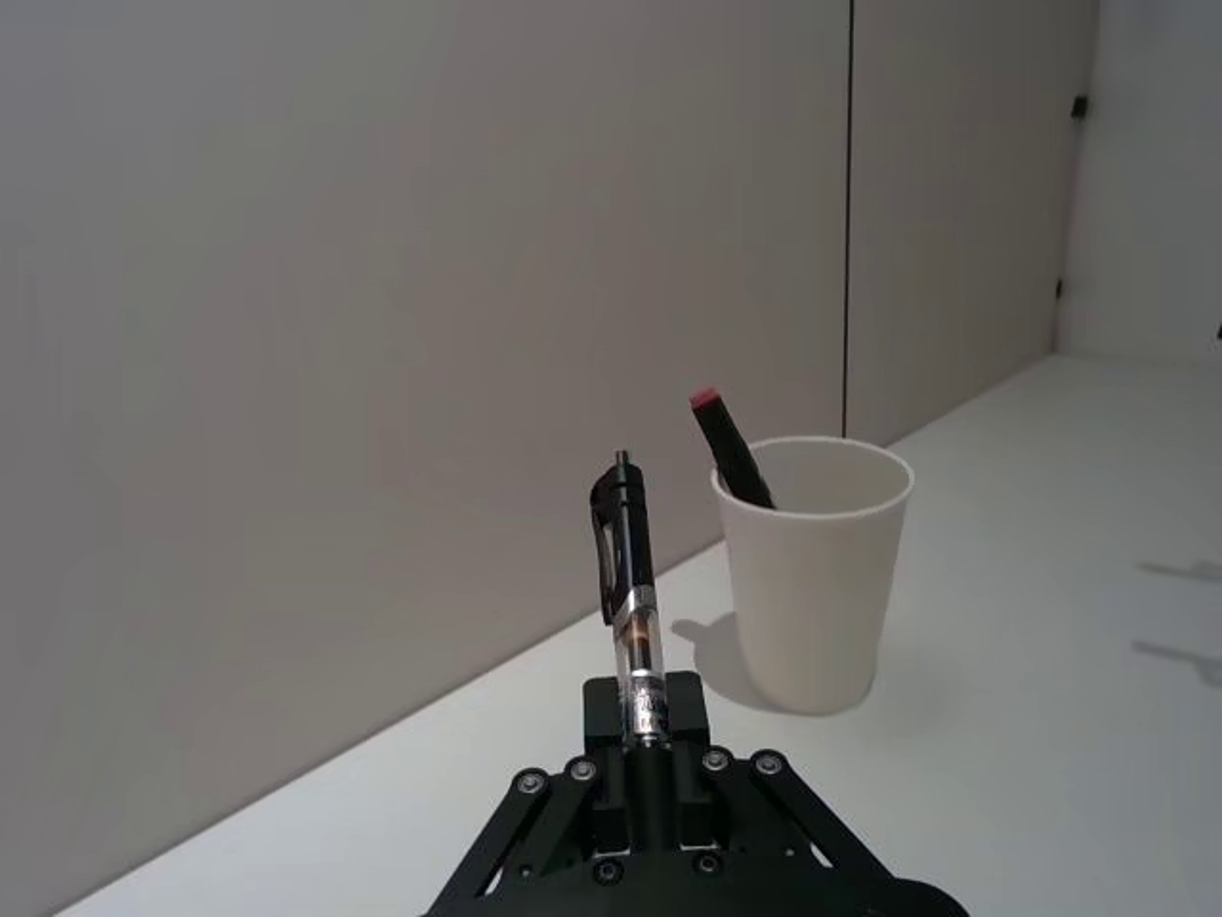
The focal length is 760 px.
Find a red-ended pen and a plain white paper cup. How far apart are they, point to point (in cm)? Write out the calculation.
Red-ended pen: pixel (736, 463), depth ≈ 34.7 cm
Plain white paper cup: pixel (812, 562), depth ≈ 31.3 cm
Gap across the image ≈ 4.9 cm
Depth gap = 34.7 - 31.3 = 3.4 cm
Straight-line distance = √(gap across the image² + depth gap²) = √(4.9² + 3.4²) = 6.0 cm
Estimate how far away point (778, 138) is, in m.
0.471
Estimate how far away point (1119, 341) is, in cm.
78.5
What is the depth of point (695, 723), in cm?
15.7
